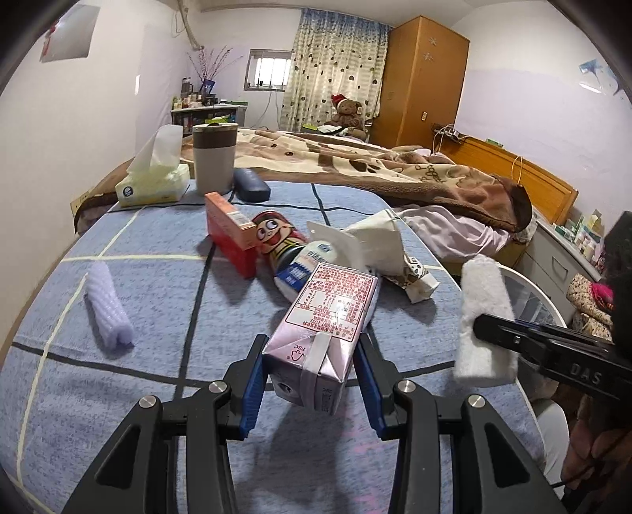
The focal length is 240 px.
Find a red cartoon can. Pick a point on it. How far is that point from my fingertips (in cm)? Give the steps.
Where the fingertips would meet: at (312, 340), depth ≈ 13.1 cm
Red cartoon can: at (279, 240), depth ≈ 23.7 cm
Ahead = object depth - fingertip depth = 23.7 - 13.1 = 10.6 cm
Right of the fingertips ≈ -3.3 cm
Down from the fingertips ≈ -7.1 cm
Straight-line distance = √(ahead² + right² + down²) = √(10.6² + (-3.3)² + (-7.1)²) = 13.2 cm
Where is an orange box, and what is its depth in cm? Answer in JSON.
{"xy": [233, 223], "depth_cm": 22.6}
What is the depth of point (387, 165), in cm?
106.9
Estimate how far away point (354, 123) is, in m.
2.262
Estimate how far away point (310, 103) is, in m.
2.184
